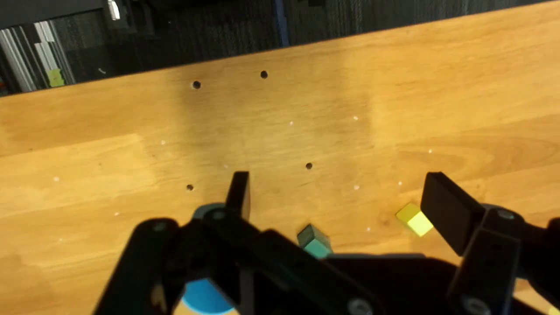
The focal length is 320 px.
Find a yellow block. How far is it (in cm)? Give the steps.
Position in the image: (413, 218)
Edges: (403, 207), (427, 231)
Apparent size = √((427 - 403)² + (231 - 207)²) = 34 px
True size ≈ 4.7 cm
Depth = focal length · true size / apparent size = 320 · 4.7 / 34 = 44.2 cm
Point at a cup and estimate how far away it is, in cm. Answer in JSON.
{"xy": [206, 298], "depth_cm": 41.5}
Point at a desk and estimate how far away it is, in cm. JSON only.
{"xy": [271, 114], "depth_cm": 40.9}
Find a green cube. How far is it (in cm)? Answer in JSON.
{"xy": [313, 241], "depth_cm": 43.4}
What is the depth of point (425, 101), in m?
0.42
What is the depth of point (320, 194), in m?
0.45
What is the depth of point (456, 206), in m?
0.14
